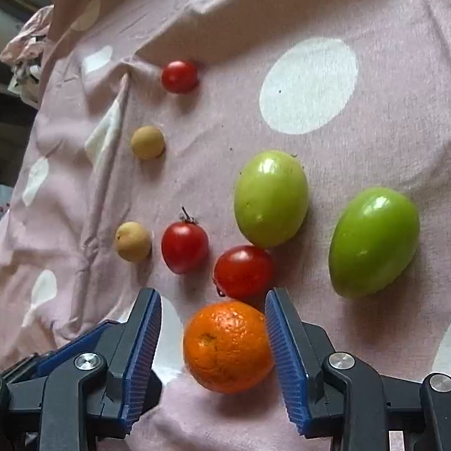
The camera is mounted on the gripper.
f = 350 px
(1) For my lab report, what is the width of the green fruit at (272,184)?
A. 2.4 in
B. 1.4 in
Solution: B
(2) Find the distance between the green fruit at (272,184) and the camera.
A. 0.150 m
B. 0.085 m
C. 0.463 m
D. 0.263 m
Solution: A
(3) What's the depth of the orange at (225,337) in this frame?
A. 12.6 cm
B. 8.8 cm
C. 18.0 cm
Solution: A
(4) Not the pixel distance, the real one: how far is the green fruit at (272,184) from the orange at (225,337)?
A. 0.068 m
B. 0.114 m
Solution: A
